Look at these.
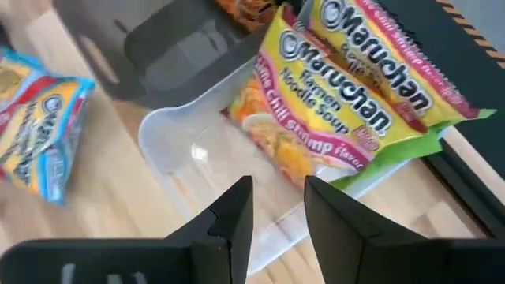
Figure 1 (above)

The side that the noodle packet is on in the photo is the left.
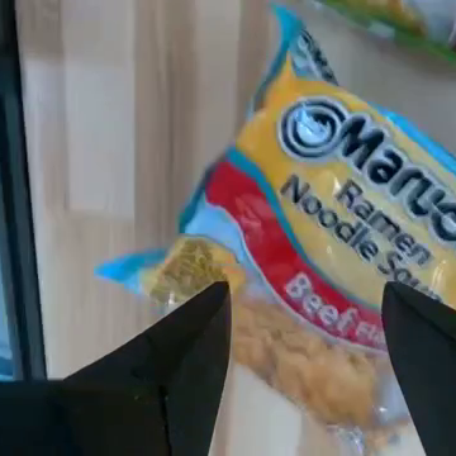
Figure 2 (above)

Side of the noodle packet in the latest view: right.
